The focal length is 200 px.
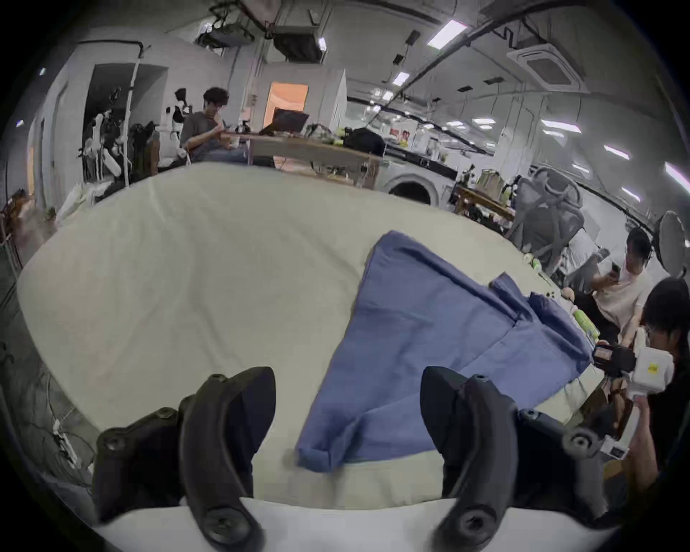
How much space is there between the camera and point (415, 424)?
15.0 cm

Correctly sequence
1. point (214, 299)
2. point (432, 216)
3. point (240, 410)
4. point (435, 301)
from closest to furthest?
point (240, 410)
point (214, 299)
point (435, 301)
point (432, 216)

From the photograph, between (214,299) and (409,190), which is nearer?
(214,299)

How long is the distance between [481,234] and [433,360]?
3.161 ft

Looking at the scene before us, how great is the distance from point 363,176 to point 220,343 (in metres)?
1.441

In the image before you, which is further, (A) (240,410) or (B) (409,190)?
(B) (409,190)

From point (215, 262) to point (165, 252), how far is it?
0.101 meters

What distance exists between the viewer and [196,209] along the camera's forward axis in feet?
1.202

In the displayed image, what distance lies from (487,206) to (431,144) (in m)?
0.670

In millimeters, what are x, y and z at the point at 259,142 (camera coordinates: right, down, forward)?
(-512, -799, 983)

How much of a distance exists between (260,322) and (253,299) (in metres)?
0.035

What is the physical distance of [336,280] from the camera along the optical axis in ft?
0.969

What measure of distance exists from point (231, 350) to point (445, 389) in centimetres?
18.3

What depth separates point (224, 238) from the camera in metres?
0.307

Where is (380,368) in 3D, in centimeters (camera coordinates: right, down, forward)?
(3.6, 9.4, 19.4)

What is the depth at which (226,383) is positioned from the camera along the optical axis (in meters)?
0.071

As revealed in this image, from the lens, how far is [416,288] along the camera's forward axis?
0.319 m

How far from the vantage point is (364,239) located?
0.431 m

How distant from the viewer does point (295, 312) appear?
0.232 metres

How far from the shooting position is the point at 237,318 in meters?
0.202

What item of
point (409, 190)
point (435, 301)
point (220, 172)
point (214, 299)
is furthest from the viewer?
point (409, 190)

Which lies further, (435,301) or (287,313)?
(435,301)

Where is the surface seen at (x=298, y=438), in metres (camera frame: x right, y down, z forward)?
(-0.037, 0.129, 0.127)
